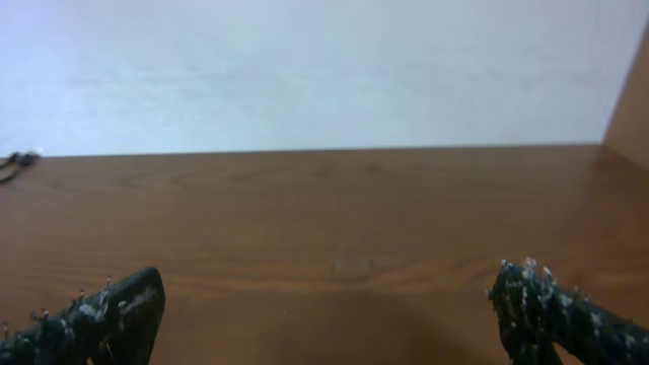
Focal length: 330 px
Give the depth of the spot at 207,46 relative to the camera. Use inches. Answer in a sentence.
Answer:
The spot at 207,46 sits about 21.4 inches away.
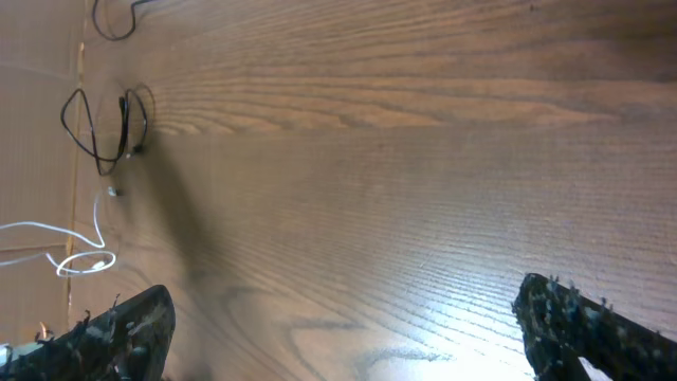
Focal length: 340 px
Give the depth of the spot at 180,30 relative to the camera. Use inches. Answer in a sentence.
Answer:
The spot at 180,30 sits about 20.4 inches away.
